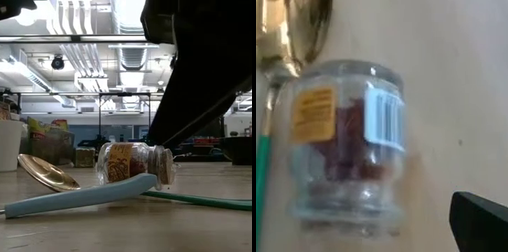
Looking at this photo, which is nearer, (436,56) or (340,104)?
(340,104)

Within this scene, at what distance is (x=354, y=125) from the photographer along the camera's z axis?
0.113 meters

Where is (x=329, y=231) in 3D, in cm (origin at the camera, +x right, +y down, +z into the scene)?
(-1.6, 3.3, 11.0)

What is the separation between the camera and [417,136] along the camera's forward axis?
0.514 feet

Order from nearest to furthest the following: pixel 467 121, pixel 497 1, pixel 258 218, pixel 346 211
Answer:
1. pixel 346 211
2. pixel 258 218
3. pixel 467 121
4. pixel 497 1

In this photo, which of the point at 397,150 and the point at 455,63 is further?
the point at 455,63

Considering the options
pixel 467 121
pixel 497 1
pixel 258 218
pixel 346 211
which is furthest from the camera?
pixel 497 1

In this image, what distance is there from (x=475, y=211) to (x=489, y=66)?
8.9 centimetres

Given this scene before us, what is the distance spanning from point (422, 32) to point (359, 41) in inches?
1.13

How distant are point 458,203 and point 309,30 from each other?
0.091m

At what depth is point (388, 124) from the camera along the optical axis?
0.118 meters

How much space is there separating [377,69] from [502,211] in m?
0.057

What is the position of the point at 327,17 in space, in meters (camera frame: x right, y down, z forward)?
(-0.023, -0.046, 0.153)

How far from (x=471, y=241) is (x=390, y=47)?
0.097m

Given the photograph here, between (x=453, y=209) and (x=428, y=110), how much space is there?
0.189 feet

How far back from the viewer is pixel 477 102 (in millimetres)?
165

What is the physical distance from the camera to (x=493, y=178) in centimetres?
15.5

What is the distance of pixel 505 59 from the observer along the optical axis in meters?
0.173

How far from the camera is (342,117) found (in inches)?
4.48

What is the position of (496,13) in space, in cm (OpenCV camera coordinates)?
(5.0, -5.0, 18.0)

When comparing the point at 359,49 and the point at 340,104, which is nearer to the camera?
the point at 340,104

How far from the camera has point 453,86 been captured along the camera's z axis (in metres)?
0.166

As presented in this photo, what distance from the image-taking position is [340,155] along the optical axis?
11.2cm
